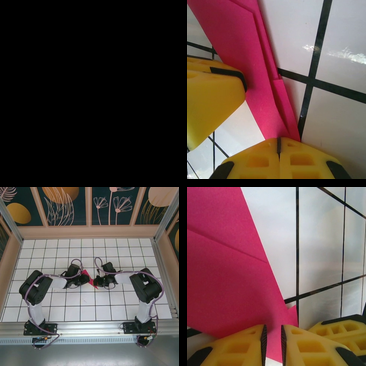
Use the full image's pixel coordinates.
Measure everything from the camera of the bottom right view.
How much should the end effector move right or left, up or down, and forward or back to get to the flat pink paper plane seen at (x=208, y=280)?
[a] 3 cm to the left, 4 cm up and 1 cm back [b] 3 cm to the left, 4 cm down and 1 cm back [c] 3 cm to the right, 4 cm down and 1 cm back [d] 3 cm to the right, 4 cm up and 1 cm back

a

